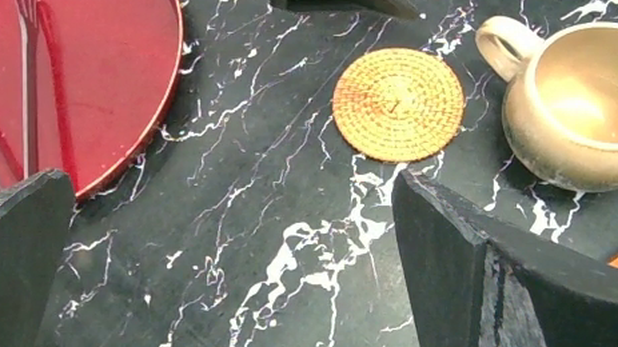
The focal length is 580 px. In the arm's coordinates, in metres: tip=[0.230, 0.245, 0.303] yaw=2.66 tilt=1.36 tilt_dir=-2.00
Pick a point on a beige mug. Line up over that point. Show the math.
Beige mug: pixel (597, 94)
Spot straight below the gripper: (345, 324)
Error right in the picture ≈ 0.190 m
Error up in the picture ≈ 0.141 m
Picture right, in the arm's axes = (cos(yaw), sin(yaw)) = (cos(2.66), sin(2.66)) = (-0.886, 0.463)
Picture up, in the arm's axes = (-sin(yaw), cos(yaw)) = (-0.463, -0.886)
Move = error right * picture right + error up * picture up = 0.190 * (-0.886, 0.463) + 0.141 * (-0.463, -0.886) = (-0.234, -0.037) m
Target = tip + move = (0.230, 0.245) + (-0.234, -0.037) = (-0.004, 0.208) m
Distance to move = sqrt((-0.234)^2 + (-0.037)^2) = 0.237 m
Lined up before the move (within 0.02 m)? 0.237 >= 0.02, so no
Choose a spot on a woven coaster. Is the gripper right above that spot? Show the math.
Woven coaster: pixel (397, 98)
Spot straight below the gripper: (345, 324)
Error right in the picture ≈ 0.054 m
Error up in the picture ≈ 0.164 m
Picture right, in the arm's axes = (cos(yaw), sin(yaw)) = (cos(2.66), sin(2.66)) = (-0.886, 0.463)
Picture up, in the arm's axes = (-sin(yaw), cos(yaw)) = (-0.463, -0.886)
Move = error right * picture right + error up * picture up = 0.054 * (-0.886, 0.463) + 0.164 * (-0.463, -0.886) = (-0.124, -0.120) m
Target = tip + move = (0.230, 0.245) + (-0.124, -0.120) = (0.106, 0.125) m
Distance to move = sqrt((-0.124)^2 + (-0.120)^2) = 0.173 m
Lined up (within 0.02 m)? 0.173 >= 0.02, so no
